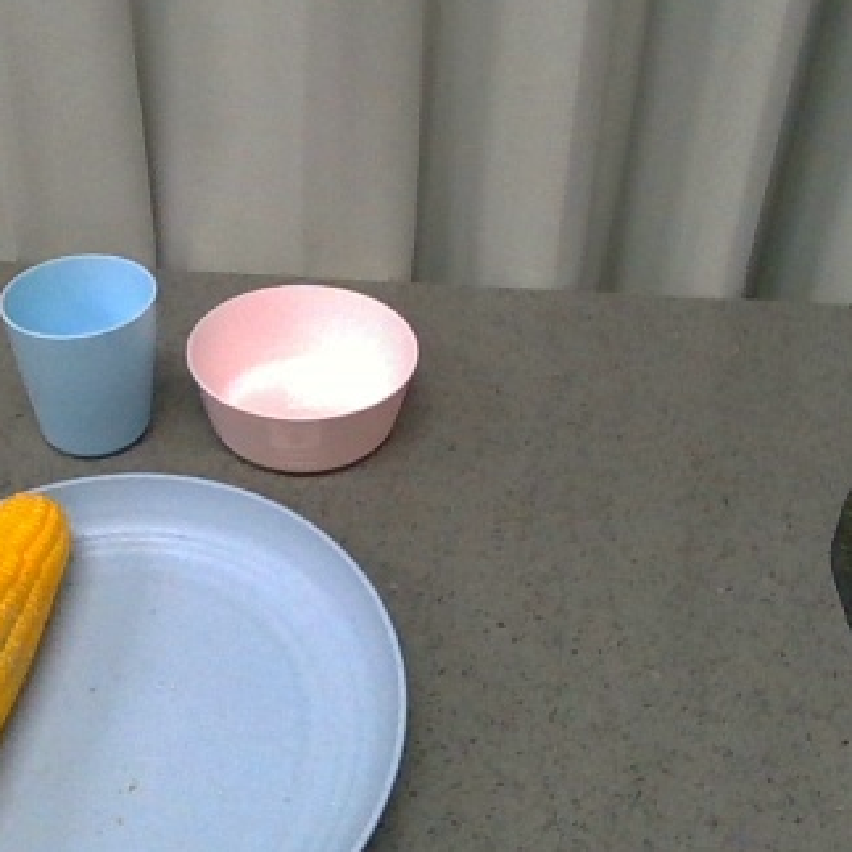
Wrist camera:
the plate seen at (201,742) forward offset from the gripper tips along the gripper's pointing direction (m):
0.177
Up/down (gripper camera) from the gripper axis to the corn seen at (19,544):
down
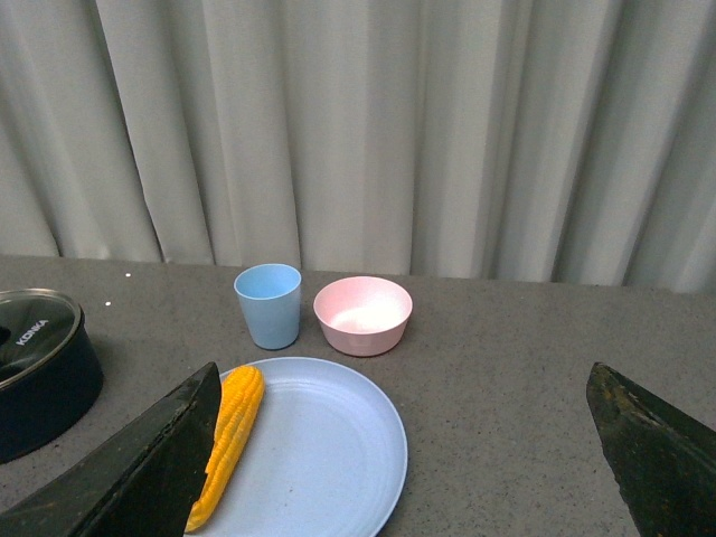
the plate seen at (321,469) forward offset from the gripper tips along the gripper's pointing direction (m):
0.177
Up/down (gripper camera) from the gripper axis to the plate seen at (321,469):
down
